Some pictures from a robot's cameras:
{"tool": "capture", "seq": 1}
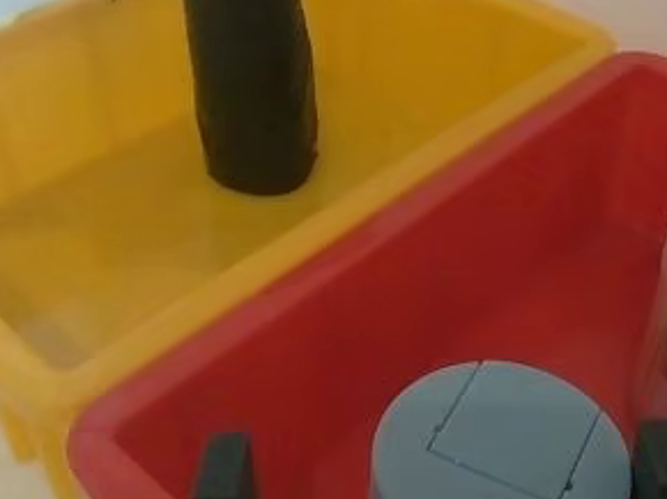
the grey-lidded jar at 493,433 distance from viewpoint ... 7.0 in
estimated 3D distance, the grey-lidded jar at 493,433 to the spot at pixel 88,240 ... 9.4 in
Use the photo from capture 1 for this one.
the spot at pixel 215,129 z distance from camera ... 14.6 in
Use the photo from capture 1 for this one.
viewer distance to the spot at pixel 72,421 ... 8.3 in
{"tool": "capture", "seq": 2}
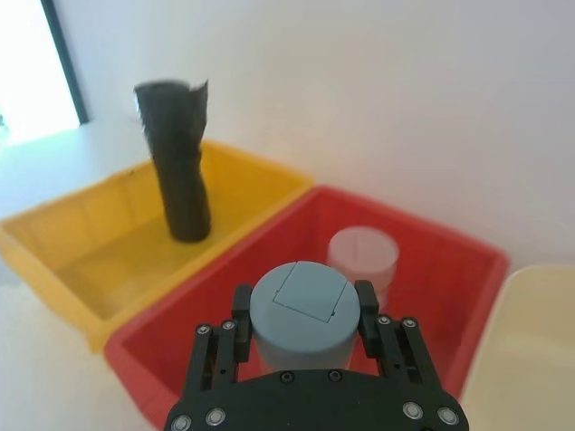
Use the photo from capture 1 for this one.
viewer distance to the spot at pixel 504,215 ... 11.8 in
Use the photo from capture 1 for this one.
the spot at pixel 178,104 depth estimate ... 16.9 in
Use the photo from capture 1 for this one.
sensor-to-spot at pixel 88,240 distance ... 14.7 in
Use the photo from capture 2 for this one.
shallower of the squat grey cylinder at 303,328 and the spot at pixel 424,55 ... The squat grey cylinder at 303,328
